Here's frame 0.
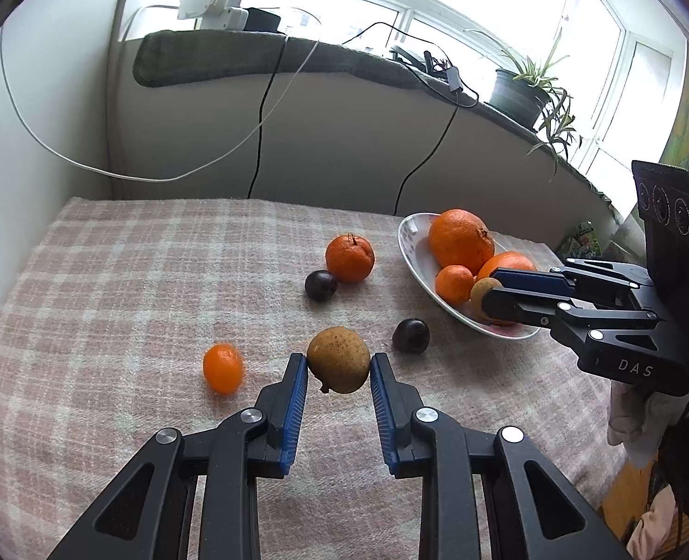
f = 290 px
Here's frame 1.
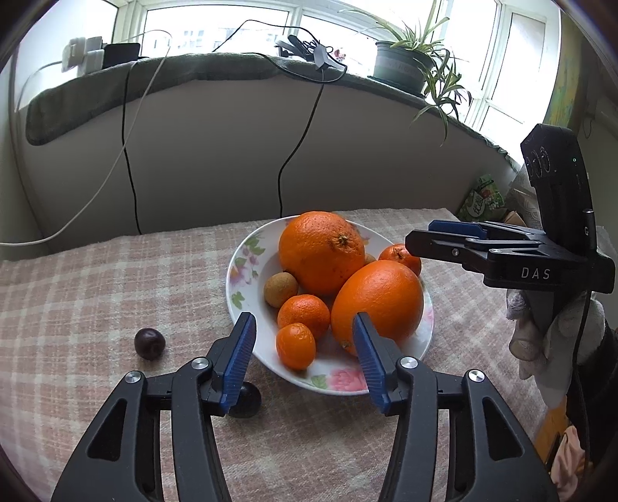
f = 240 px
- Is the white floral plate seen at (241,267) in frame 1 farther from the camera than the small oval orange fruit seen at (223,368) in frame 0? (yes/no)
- yes
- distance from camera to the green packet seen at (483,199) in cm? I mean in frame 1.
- 62.9 cm
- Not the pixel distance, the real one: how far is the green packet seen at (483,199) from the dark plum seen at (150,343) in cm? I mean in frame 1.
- 91.4 cm
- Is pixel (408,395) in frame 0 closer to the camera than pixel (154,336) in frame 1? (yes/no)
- yes
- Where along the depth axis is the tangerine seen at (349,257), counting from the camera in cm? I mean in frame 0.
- 22.7 cm
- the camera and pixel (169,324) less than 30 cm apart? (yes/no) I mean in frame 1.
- yes
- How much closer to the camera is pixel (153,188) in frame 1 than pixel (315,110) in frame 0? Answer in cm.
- 5.3 cm
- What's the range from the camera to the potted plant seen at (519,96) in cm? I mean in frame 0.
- 44.7 cm
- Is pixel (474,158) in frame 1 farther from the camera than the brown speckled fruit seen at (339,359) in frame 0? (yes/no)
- yes
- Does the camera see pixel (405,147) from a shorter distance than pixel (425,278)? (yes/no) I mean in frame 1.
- no
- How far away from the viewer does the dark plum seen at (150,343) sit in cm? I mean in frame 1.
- 13.5 cm
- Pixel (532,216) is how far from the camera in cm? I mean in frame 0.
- 62.7 cm
